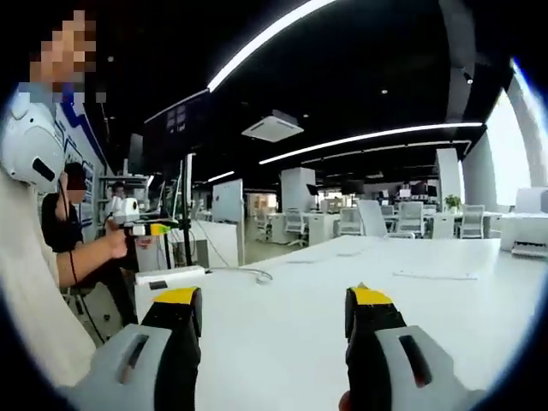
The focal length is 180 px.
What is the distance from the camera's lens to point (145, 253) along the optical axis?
4.676ft

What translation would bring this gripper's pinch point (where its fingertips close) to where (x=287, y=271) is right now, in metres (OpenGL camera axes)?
(0.033, -0.146, -0.423)

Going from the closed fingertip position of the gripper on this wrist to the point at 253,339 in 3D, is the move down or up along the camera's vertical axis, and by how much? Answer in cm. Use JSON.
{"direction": "down", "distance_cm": 14.5}

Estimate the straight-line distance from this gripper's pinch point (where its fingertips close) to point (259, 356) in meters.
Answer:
0.157

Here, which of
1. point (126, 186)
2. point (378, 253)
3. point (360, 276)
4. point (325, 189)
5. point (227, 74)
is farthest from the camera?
point (325, 189)

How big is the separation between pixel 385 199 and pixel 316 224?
2.640m

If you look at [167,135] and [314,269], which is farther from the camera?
[167,135]

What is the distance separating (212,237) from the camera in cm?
195.8

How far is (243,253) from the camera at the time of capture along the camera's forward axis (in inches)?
96.15

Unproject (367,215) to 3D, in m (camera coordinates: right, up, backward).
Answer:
(0.773, -0.061, -1.337)

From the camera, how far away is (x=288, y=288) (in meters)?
0.415

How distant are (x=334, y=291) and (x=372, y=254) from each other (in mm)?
374

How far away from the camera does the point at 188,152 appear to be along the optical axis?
863 millimetres

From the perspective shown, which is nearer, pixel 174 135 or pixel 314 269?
pixel 314 269

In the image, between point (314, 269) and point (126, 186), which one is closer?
point (314, 269)

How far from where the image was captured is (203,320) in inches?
10.24

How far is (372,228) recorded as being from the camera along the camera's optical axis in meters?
1.302

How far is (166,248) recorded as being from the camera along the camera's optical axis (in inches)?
51.70

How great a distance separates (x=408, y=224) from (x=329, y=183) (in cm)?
316.6

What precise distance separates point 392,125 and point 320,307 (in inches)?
166.64

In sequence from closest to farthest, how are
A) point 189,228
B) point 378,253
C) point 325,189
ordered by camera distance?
1. point 378,253
2. point 189,228
3. point 325,189

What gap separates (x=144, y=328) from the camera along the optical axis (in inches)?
2.05

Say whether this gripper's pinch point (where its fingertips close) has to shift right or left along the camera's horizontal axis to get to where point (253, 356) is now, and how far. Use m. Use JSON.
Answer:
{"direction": "left", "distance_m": 0.039}

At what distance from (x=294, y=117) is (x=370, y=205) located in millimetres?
2544

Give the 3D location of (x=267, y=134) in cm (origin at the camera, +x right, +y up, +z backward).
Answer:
(-12.0, 152.8, -356.4)

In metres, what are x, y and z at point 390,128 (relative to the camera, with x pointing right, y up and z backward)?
(2.549, 1.729, -3.068)

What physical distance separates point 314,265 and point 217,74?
2256 millimetres
